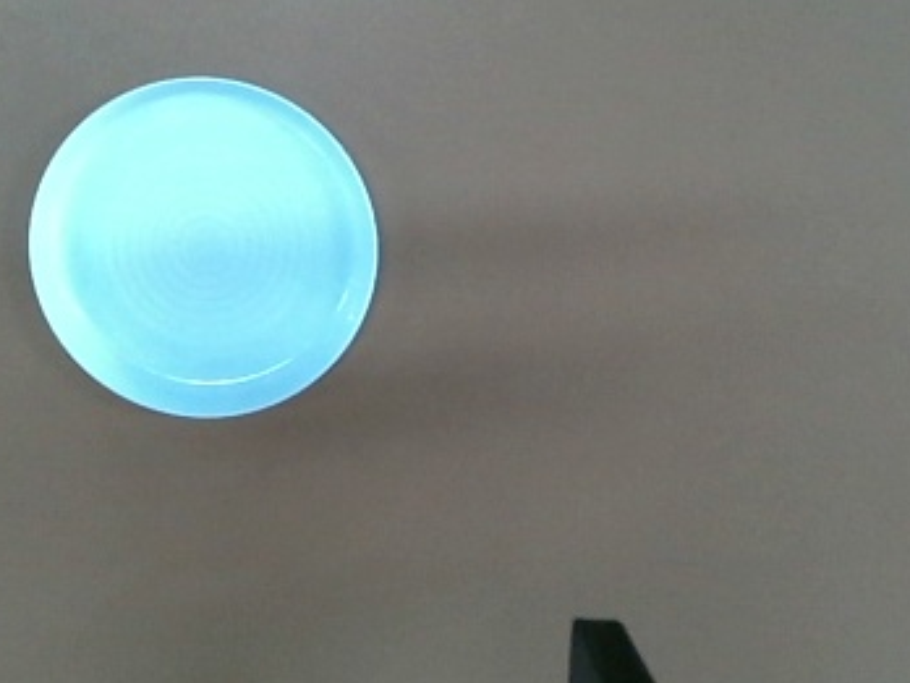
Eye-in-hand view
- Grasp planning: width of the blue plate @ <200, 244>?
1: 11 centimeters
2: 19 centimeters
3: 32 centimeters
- 2
